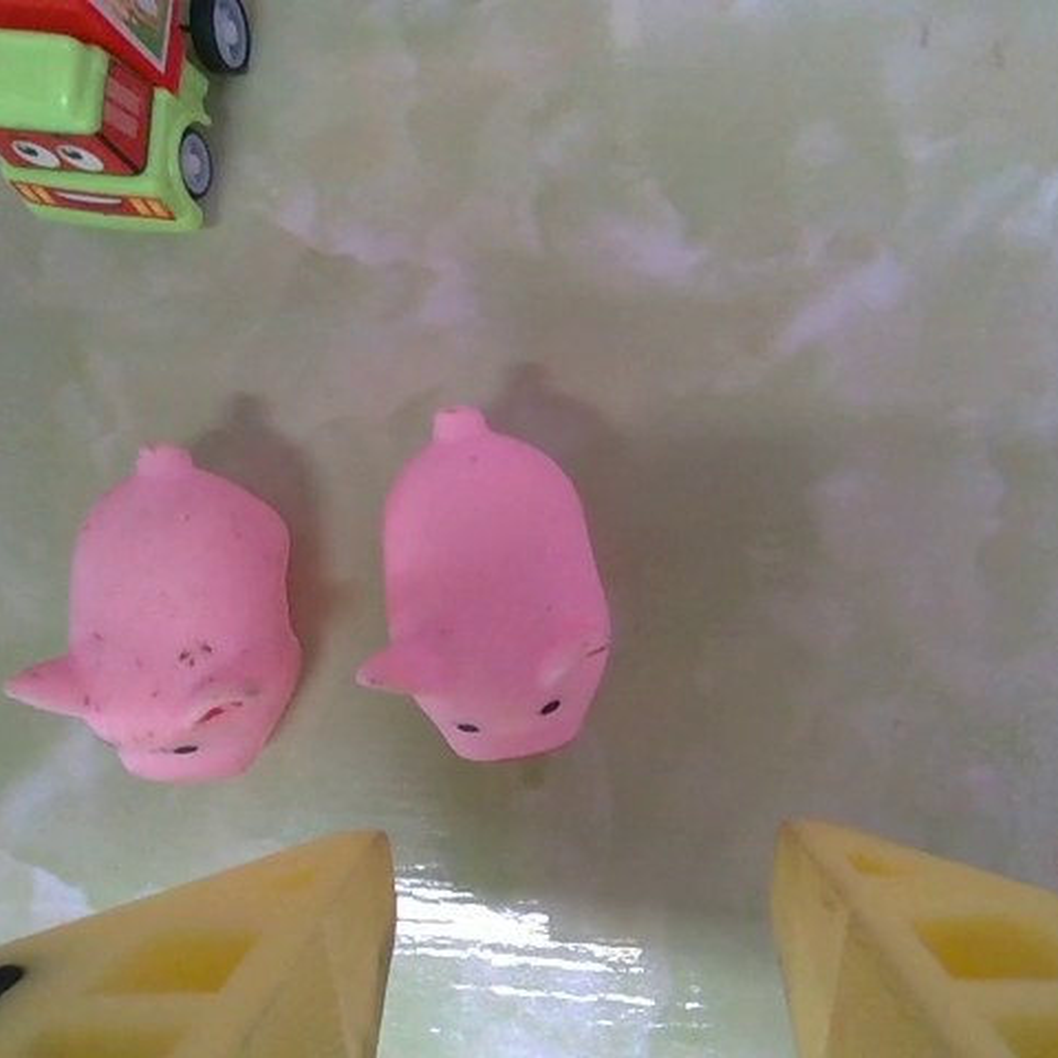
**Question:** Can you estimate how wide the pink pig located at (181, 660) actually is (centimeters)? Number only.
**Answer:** 3.6

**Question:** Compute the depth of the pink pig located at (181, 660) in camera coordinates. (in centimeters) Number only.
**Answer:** 11.7

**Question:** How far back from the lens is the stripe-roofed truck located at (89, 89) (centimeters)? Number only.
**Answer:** 12.0

